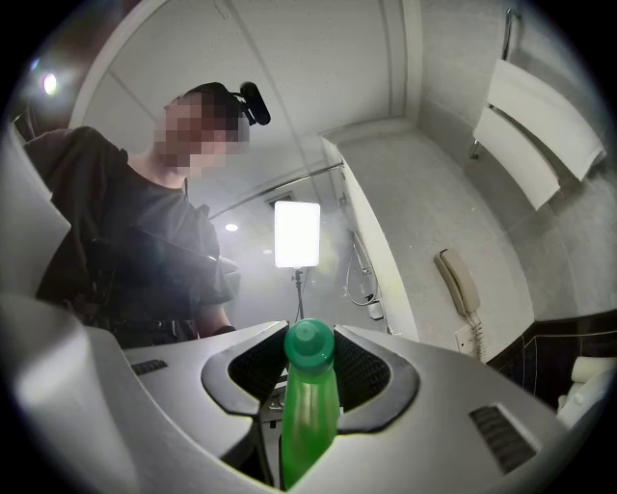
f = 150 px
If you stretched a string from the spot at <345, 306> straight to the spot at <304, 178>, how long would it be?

0.906 m

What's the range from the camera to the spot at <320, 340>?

0.085 m

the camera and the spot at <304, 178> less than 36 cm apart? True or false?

false

